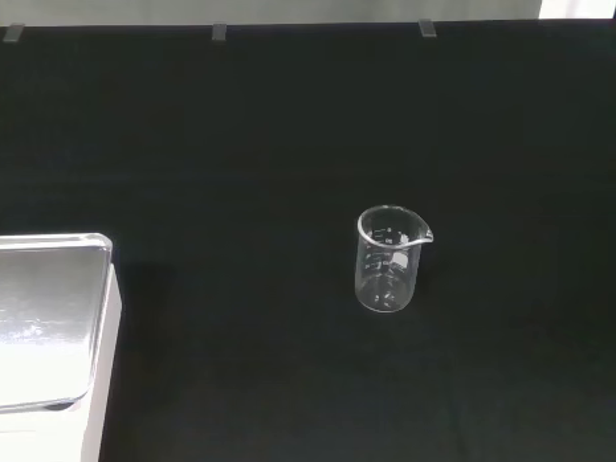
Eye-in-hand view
d(pixel [278, 260], pixel [358, 286]) (cm): 8.1
d(pixel [57, 84], pixel [244, 209]) (cm): 31.2
d(pixel [78, 397], pixel [127, 84]) (cm): 49.9
depth separation pixel [358, 286] to pixel [127, 84] (cm): 24.9
pixel [282, 37] observed depth (cm): 101.9
